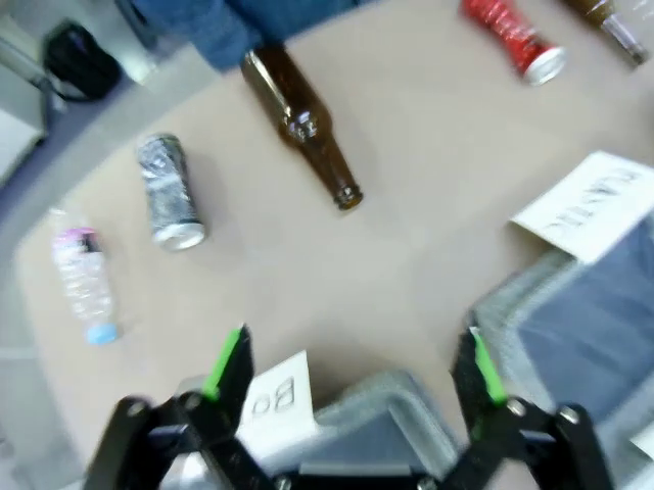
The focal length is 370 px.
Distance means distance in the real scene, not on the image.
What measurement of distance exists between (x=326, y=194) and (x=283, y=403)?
19.9 centimetres

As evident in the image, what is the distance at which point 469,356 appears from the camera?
126 millimetres

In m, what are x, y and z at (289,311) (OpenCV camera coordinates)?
(-0.027, 0.054, 0.339)

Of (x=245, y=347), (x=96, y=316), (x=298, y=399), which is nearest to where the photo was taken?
(x=245, y=347)

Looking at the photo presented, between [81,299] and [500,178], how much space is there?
1.546ft

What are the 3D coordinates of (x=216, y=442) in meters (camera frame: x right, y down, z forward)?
(-0.026, 0.048, 0.083)

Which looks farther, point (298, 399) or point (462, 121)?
point (462, 121)

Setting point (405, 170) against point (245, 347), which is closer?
point (245, 347)

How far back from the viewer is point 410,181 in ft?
1.182

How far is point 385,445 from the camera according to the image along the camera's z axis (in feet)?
0.999

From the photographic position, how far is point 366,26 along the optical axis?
0.398 m

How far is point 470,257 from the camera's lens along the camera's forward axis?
34.0 cm

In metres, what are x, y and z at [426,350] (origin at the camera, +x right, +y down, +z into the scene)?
(0.100, 0.091, 0.327)

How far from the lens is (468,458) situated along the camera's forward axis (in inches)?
2.91

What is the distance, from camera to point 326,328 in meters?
0.336

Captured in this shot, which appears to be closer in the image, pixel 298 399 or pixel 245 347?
pixel 245 347

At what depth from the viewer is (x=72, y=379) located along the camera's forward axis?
330 millimetres

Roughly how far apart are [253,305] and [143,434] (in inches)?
10.16

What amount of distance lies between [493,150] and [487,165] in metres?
0.022

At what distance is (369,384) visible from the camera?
31.5 cm

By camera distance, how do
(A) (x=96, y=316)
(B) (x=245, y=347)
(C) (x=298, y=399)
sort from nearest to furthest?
(B) (x=245, y=347)
(C) (x=298, y=399)
(A) (x=96, y=316)

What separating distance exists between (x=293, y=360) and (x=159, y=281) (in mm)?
160

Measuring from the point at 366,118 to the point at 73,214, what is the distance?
34.8 cm
